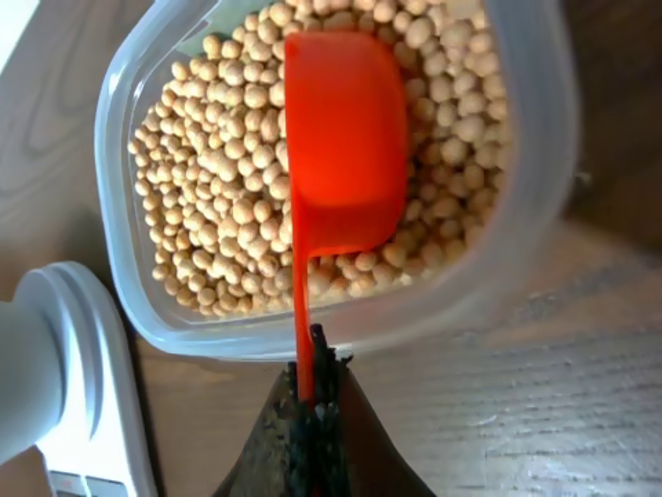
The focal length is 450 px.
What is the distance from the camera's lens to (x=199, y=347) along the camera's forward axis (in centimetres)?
14.5

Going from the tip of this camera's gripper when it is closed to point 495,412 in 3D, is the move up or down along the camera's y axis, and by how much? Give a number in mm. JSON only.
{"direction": "down", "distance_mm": 22}

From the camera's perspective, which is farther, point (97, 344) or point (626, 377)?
point (97, 344)

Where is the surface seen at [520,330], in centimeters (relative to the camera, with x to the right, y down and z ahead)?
(6.3, 2.7, 15.2)

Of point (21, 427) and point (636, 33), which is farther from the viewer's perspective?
point (21, 427)

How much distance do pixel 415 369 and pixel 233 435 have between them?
125 millimetres

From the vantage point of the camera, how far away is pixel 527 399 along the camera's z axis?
0.499 ft

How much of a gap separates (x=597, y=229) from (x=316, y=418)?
10.8 cm

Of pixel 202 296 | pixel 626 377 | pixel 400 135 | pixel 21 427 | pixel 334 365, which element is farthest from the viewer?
pixel 21 427

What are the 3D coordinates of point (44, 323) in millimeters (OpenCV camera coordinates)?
(-201, 53, 300)

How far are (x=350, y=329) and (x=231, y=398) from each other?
16.1 centimetres

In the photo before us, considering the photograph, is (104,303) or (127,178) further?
(104,303)

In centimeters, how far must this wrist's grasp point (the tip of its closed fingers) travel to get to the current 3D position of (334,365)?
1.8

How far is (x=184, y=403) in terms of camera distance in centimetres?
27.4

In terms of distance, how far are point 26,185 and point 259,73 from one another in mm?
392

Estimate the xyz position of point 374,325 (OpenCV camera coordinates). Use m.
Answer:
(0.010, 0.018, 0.106)

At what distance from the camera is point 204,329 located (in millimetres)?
149

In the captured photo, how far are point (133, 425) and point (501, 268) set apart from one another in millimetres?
284

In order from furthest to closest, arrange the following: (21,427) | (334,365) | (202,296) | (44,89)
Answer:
(44,89)
(21,427)
(202,296)
(334,365)

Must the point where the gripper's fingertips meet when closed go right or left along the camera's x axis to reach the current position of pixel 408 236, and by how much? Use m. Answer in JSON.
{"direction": "right", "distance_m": 0.027}

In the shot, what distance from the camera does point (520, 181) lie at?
0.08 metres

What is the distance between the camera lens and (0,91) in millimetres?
459

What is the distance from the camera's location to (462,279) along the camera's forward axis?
0.09 metres

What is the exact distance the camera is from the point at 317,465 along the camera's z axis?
63 mm

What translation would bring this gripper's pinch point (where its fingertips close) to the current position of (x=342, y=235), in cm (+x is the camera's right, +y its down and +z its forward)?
(0.9, -3.8, 1.8)

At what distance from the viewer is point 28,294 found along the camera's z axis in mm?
326

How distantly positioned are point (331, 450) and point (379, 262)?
6.7cm
